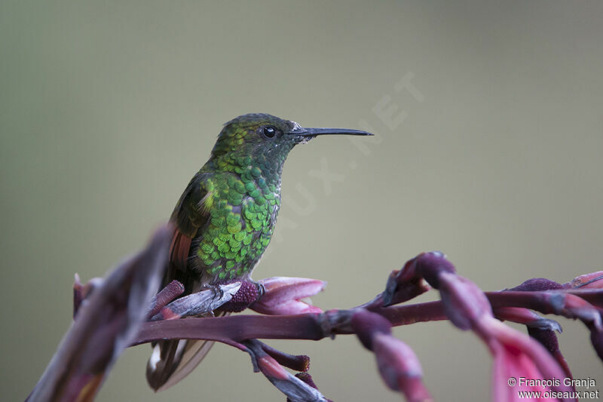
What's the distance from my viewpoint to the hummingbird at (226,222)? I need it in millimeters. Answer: 196
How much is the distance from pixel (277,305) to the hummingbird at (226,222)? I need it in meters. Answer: 0.050
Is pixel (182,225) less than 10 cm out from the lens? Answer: no
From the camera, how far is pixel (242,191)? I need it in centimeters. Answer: 20.1
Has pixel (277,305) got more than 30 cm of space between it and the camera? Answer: no
